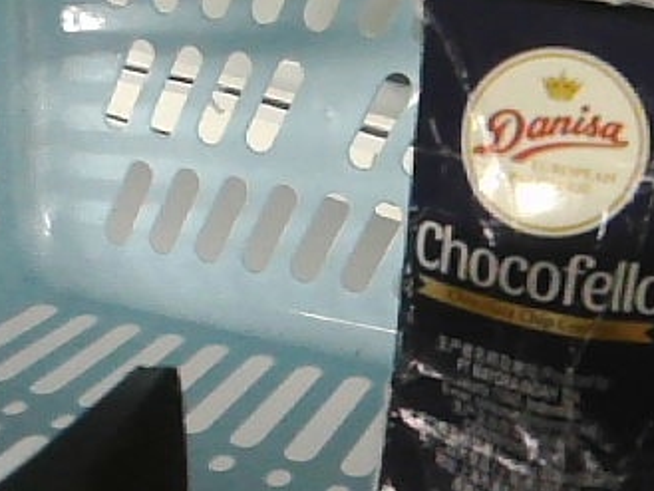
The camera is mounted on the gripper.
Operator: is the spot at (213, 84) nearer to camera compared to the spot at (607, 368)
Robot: No.
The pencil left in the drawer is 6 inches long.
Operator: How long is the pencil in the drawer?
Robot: The pencil in the drawer is 6 inches long.
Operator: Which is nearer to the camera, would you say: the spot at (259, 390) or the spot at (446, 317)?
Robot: spot at (446, 317)
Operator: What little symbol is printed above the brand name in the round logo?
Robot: A gold crown
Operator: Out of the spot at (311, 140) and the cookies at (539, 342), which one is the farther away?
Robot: spot at (311, 140)
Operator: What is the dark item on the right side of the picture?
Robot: A Danisa Chocofello cookie packet
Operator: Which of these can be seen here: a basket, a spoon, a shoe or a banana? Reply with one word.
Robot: Basket
